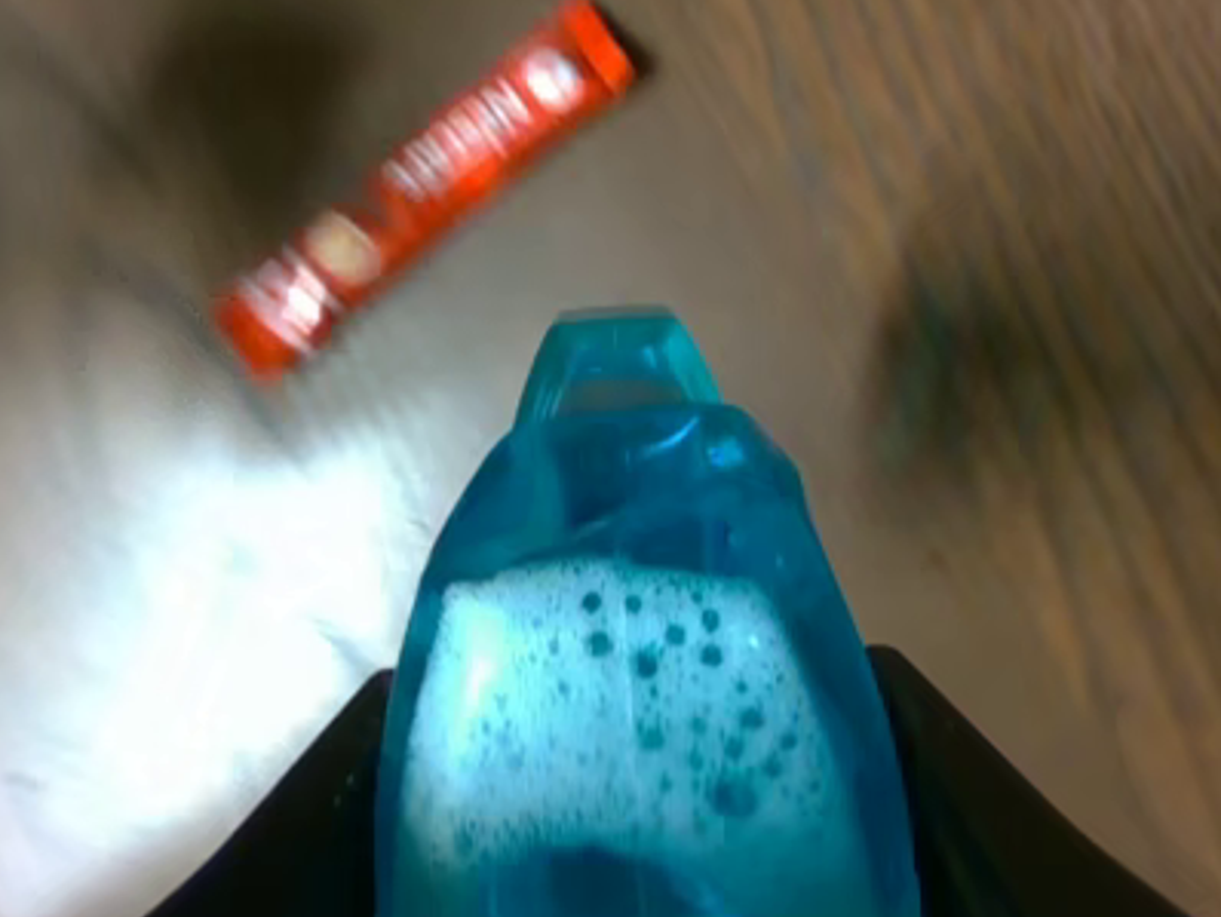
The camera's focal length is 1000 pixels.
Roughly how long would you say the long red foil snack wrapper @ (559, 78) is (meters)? approx. 0.157 meters
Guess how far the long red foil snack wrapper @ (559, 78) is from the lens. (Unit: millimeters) approx. 298 millimeters
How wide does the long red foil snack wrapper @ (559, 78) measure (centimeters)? approx. 2.8 centimeters
